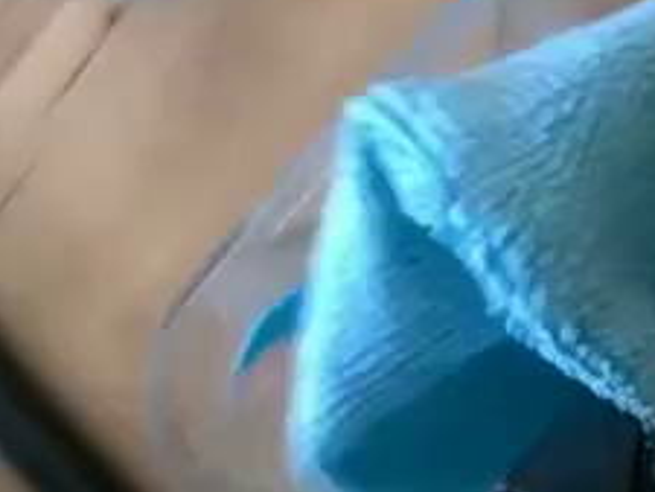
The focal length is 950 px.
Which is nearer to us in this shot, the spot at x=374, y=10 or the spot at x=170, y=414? the spot at x=374, y=10
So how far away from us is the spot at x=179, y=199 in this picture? around 345 mm
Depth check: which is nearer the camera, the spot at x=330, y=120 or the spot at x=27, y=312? the spot at x=330, y=120
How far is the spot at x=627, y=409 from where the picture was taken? around 86 mm
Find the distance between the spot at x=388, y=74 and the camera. around 307 mm
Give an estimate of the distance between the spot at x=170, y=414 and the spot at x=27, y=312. around 67 mm
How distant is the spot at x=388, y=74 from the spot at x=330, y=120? around 25 mm
